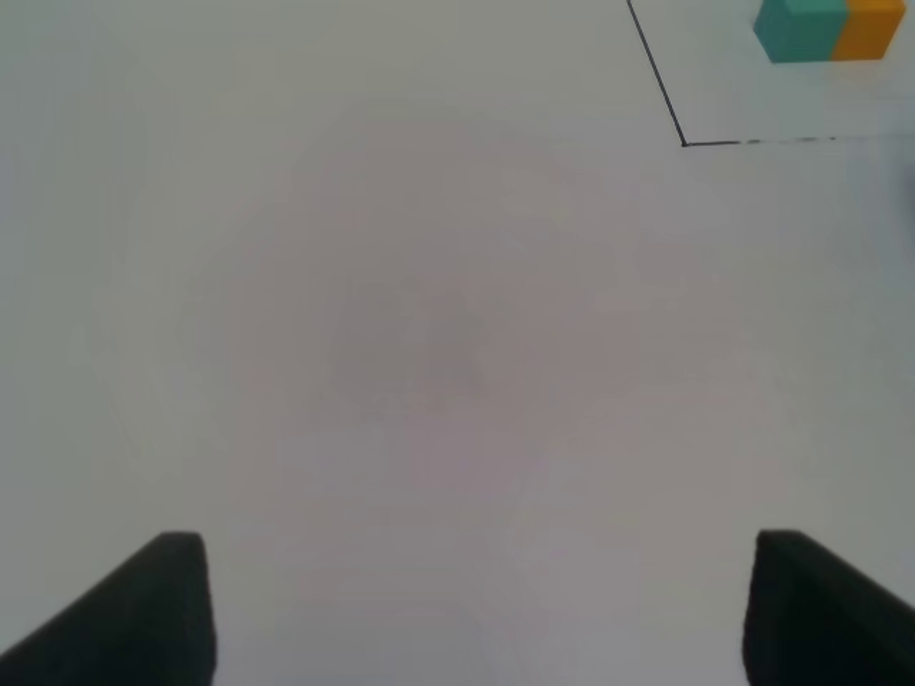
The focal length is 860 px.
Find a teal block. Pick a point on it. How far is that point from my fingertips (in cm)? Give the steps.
Where the fingertips would meet: pixel (489, 559), depth ≈ 12.4 cm
Teal block: pixel (795, 29), depth ≈ 53.9 cm
Forward = object depth − fingertip depth = 53.9 − 12.4 = 41.5 cm
Right of the fingertips ≈ 20.0 cm
Down from the fingertips ≈ -22.7 cm
Straight-line distance = √(forward² + right² + down²) = √(41.5² + 20.0² + (-22.7)²) = 51.4 cm
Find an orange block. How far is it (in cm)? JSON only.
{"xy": [865, 36], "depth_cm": 54.7}
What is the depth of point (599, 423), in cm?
39.2
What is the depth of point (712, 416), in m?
0.40
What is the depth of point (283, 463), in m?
0.37
